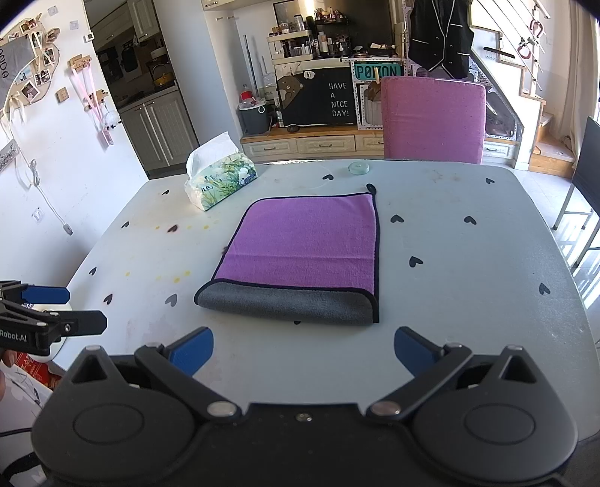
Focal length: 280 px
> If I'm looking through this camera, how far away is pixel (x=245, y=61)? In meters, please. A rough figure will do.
Around 2.05 m.
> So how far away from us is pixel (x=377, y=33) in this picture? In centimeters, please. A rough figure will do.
The camera is 167 cm from pixel (x=377, y=33).
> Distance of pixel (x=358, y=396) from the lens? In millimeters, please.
Around 320 mm.
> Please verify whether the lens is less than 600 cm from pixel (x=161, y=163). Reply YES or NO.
YES
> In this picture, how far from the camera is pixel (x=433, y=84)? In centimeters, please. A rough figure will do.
The depth is 142 cm.
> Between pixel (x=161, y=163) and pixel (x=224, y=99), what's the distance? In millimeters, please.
1099 mm or so.
